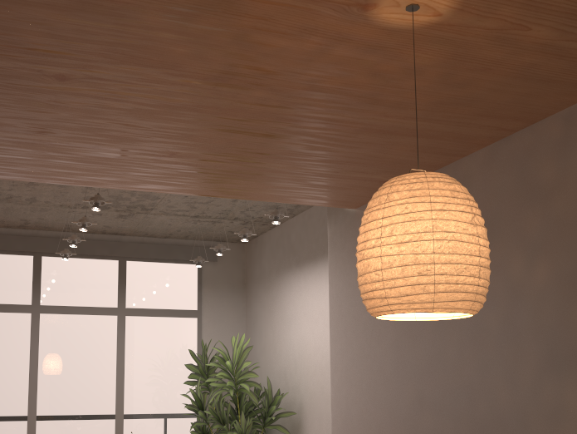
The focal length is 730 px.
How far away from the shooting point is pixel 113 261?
895cm

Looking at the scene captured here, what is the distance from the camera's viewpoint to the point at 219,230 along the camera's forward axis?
29.1ft

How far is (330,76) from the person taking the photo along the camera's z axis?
306 centimetres

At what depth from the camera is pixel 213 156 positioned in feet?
13.3

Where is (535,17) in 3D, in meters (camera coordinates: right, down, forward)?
(0.84, -0.67, 2.64)

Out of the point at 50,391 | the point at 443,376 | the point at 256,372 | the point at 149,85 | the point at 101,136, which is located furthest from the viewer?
the point at 256,372

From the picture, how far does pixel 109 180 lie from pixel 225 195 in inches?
31.3

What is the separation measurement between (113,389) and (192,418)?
1055 millimetres

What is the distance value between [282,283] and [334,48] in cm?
573

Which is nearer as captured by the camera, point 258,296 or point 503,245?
point 503,245

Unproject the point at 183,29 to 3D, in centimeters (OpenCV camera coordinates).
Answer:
(-37, -66, 264)

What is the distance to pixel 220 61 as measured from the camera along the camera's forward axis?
9.50 feet

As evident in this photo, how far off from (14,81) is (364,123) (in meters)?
1.61

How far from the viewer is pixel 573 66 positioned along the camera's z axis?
3.04 m

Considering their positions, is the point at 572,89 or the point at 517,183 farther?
the point at 517,183

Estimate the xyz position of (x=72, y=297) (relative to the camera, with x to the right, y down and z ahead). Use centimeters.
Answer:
(-261, 96, 867)

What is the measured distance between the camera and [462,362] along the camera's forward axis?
13.1ft

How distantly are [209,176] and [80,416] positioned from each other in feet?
16.9

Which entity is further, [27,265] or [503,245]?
[27,265]

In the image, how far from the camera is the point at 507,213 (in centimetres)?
378

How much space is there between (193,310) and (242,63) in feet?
21.7

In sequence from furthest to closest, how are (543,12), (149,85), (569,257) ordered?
(569,257) → (149,85) → (543,12)

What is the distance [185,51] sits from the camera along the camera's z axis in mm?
2804
